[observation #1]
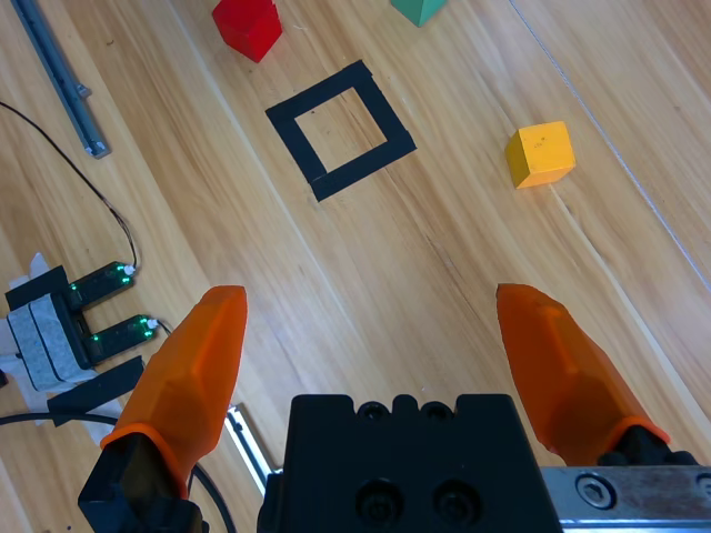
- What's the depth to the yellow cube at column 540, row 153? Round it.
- Depth: 0.35 metres.
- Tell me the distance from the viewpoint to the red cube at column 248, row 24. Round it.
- Estimated at 0.37 metres.
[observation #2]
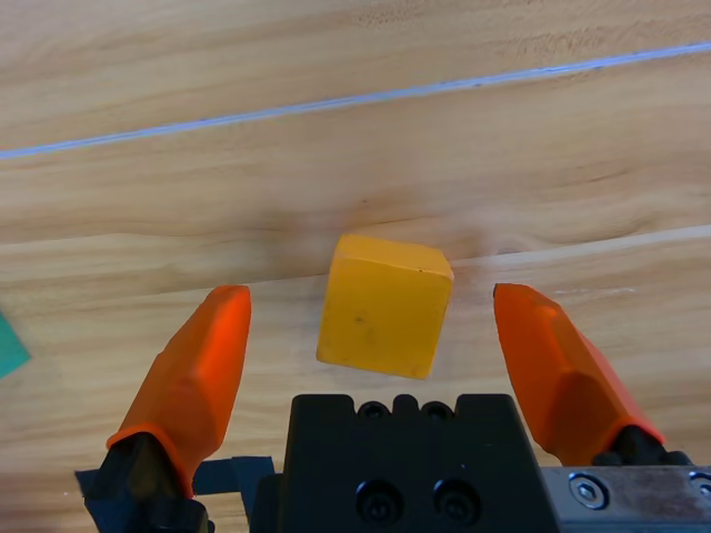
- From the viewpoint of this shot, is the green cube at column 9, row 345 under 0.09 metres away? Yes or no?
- No
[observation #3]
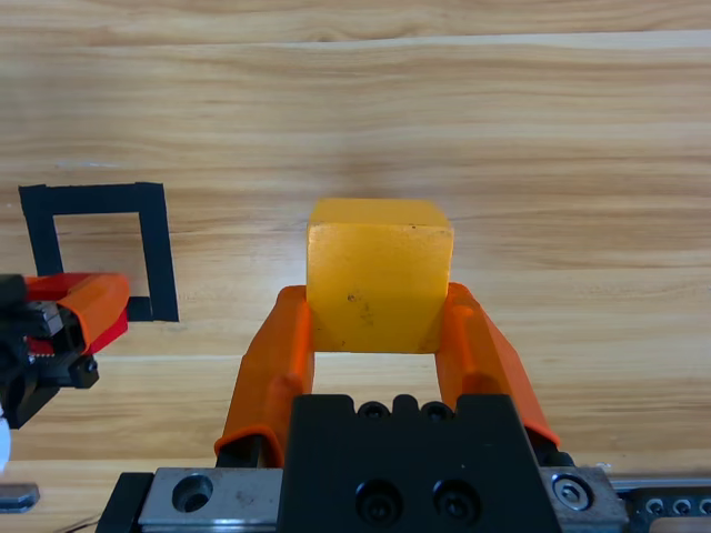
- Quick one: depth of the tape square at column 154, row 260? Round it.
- It's 0.31 metres away.
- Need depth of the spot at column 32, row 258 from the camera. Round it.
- Maybe 0.31 metres.
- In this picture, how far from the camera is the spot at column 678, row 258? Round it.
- Roughly 0.31 metres from the viewpoint.
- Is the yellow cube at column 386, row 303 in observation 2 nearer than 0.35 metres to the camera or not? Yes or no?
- Yes
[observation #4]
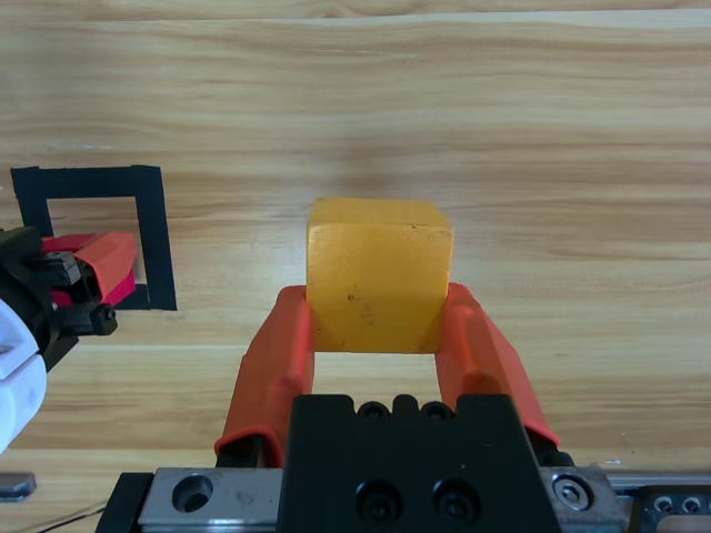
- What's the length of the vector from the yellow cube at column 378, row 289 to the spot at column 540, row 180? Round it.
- About 0.21 metres apart.
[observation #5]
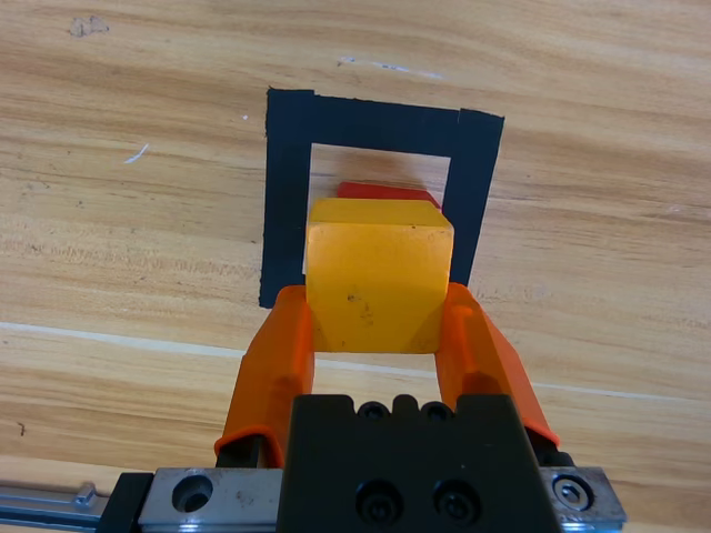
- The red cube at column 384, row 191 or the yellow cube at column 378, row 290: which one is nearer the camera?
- Should be the yellow cube.
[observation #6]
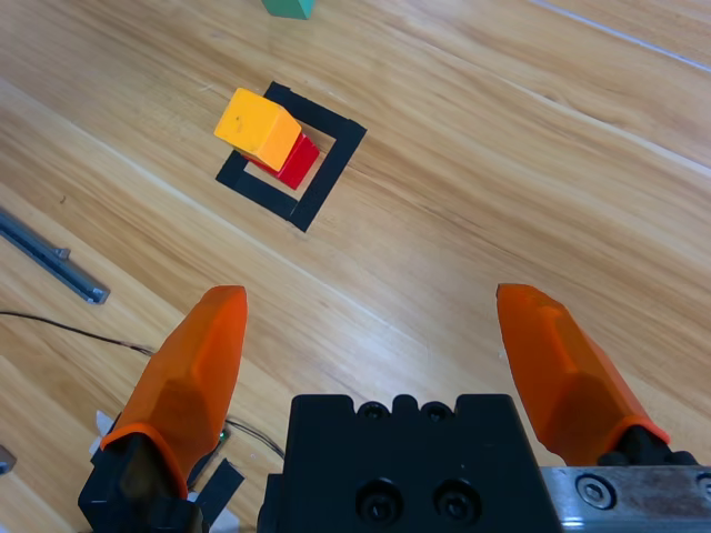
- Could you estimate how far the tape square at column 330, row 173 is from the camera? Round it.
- It's 0.37 metres away.
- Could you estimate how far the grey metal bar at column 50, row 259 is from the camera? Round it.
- That's 0.41 metres.
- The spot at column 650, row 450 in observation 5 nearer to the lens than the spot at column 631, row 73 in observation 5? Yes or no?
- No
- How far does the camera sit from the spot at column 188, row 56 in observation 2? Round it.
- I'd estimate 0.16 metres.
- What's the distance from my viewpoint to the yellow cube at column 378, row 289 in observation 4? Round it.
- Approximately 0.13 metres.
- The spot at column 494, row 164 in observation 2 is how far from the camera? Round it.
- It's roughly 0.17 metres from the lens.
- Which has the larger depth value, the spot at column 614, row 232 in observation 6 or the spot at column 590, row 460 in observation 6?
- Probably the spot at column 614, row 232 in observation 6.
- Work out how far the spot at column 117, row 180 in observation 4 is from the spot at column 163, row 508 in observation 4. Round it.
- Close to 0.27 metres.
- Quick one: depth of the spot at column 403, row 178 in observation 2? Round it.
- About 0.17 metres.
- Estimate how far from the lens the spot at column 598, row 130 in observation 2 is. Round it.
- Somewhere near 0.16 metres.
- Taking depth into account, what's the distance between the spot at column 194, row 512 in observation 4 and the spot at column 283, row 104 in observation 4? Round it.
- They're about 0.25 metres apart.
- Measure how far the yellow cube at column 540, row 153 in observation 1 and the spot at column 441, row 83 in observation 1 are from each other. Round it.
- About 0.12 metres.
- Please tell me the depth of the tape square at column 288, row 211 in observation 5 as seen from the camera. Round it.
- Around 0.20 metres.
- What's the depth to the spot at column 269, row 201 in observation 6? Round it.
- Roughly 0.38 metres from the viewpoint.
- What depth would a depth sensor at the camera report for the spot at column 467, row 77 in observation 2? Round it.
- Roughly 0.16 metres.
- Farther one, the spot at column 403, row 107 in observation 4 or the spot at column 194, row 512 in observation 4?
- That's the spot at column 403, row 107 in observation 4.
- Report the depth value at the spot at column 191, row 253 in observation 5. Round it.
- It's 0.21 metres away.
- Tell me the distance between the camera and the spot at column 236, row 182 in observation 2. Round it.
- It's about 0.17 metres away.
